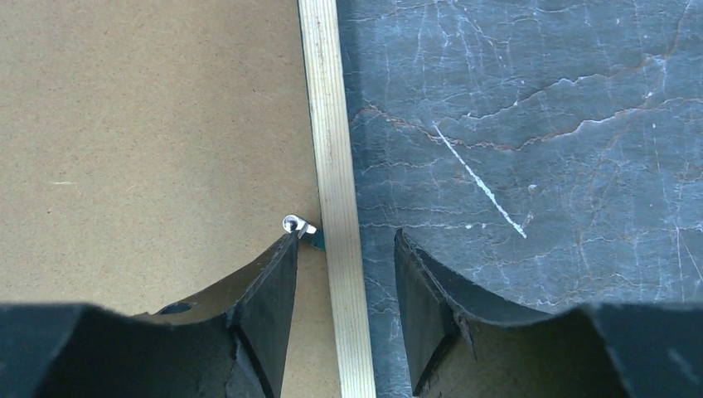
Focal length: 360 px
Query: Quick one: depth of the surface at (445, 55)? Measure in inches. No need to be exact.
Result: ~6 in
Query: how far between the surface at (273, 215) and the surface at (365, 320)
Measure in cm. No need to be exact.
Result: ~6 cm
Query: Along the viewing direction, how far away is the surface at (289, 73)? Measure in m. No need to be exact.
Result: ~0.16 m
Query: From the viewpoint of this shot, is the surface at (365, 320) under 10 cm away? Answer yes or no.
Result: no
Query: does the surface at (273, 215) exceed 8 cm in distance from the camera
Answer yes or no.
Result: yes
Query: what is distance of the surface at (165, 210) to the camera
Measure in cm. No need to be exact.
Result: ~16 cm
